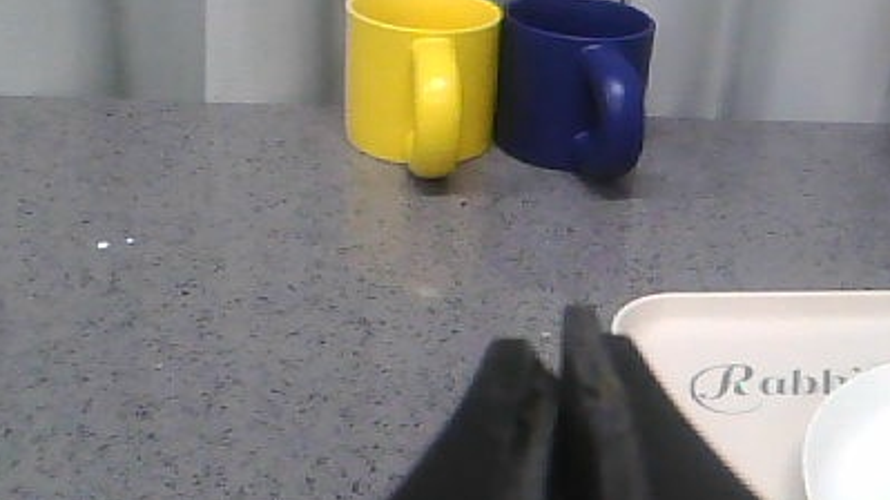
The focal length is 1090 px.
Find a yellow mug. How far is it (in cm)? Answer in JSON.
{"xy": [422, 43], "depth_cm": 57.5}
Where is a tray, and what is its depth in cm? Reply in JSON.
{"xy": [743, 360], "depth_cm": 45.8}
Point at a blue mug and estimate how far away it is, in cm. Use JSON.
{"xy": [576, 54], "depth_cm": 58.9}
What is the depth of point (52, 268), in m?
0.480
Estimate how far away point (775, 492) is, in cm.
38.5
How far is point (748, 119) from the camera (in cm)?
73.1
